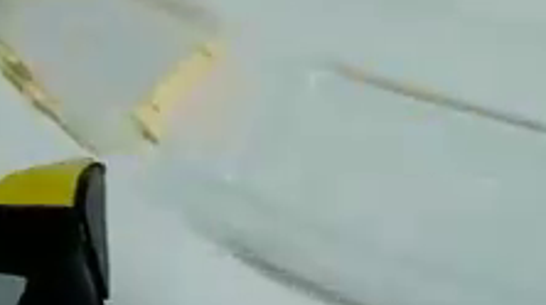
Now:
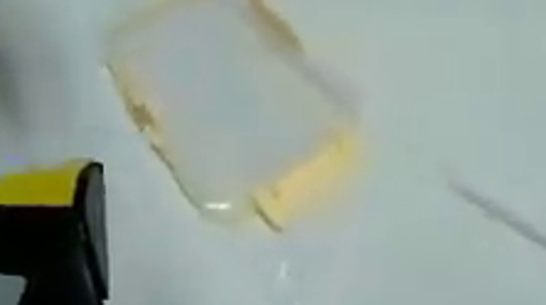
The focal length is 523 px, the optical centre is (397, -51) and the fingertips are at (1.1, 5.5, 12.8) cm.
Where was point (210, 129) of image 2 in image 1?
[83, 73]
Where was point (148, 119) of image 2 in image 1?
[27, 78]
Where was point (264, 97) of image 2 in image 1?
[128, 34]
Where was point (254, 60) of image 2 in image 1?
[114, 5]
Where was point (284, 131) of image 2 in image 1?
[150, 57]
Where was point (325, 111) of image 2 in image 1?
[188, 33]
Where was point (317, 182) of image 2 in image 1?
[187, 87]
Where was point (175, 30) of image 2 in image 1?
out of view
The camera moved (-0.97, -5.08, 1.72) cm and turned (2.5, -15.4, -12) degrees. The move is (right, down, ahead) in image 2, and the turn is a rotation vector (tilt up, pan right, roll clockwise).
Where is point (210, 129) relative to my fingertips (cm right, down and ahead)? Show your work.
In image 1: (83, 73)
Lens distortion: too large to triangulate
Depth by eye ≈ 26.6 cm
Right of the camera ≈ -10.4 cm
Down from the camera ≈ 10.0 cm
Offset = (right, down, depth) - fingertips = (-10.4, 10.0, 26.6) - (1.1, 5.5, 12.8) = (-11.5, 4.5, 13.8) cm
If I closed now, would that point be between the fingertips? no
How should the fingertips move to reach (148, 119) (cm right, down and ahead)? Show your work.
In image 1: (27, 78)
Lens distortion: too large to triangulate
Depth by eye ≈ 25.0 cm
Right of the camera ≈ -13.5 cm
Down from the camera ≈ 9.2 cm
Offset = (right, down, depth) - fingertips = (-13.5, 9.2, 25.0) - (1.1, 5.5, 12.8) = (-14.6, 3.7, 12.2) cm
If I closed now, would that point be between the fingertips? no
